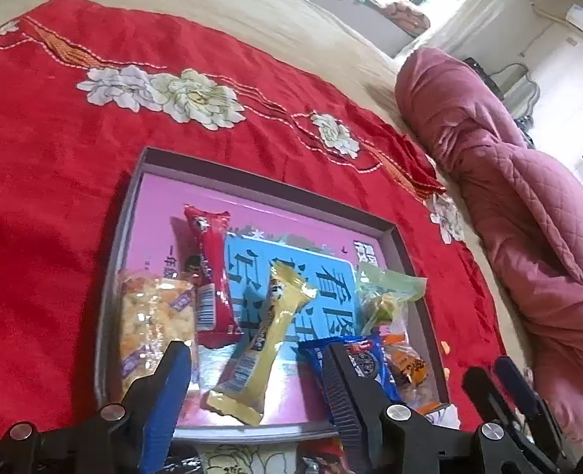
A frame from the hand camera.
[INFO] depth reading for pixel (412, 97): 75.2 centimeters
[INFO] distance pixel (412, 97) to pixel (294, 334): 73.7 centimeters
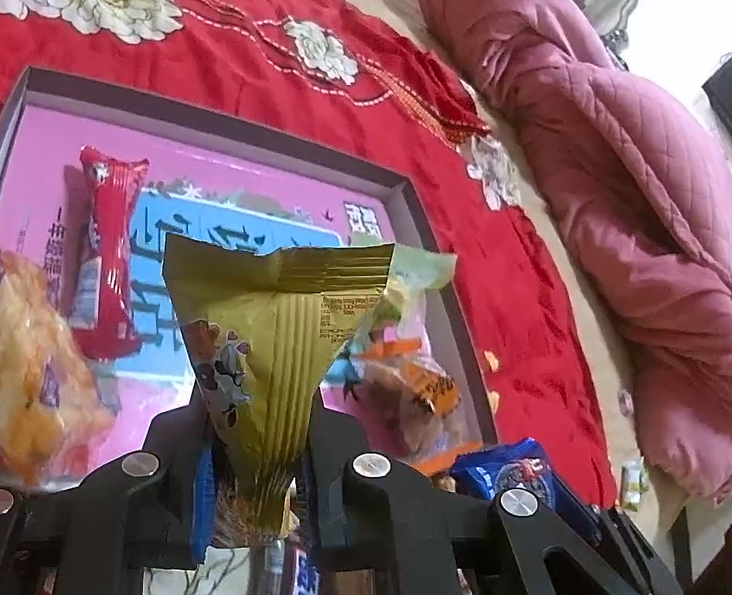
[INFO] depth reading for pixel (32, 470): 11.9 centimeters
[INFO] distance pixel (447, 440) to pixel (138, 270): 19.4 centimeters
